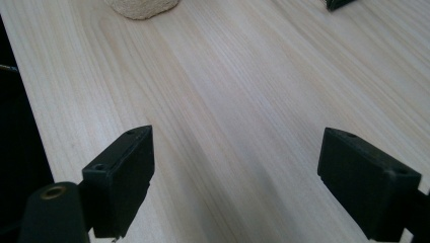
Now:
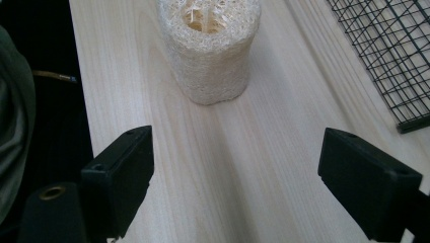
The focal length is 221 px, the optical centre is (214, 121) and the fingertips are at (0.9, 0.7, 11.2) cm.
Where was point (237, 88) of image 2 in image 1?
[172, 0]
